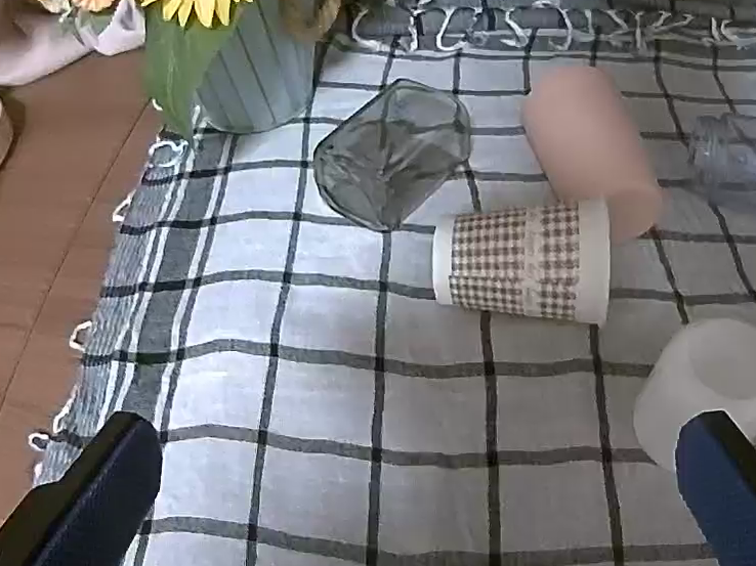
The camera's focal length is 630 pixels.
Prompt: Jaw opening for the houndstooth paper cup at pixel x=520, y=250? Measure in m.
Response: 0.057 m

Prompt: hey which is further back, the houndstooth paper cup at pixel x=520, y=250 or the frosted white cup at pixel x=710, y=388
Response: The houndstooth paper cup

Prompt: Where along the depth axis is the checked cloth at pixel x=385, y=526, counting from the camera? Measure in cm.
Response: 27.8 cm

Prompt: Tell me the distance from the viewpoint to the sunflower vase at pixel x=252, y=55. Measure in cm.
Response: 42.2 cm

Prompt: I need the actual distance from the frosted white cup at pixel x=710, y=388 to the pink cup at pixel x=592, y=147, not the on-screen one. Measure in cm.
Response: 17.3 cm

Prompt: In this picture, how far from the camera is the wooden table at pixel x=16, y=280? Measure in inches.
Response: 15.5 in

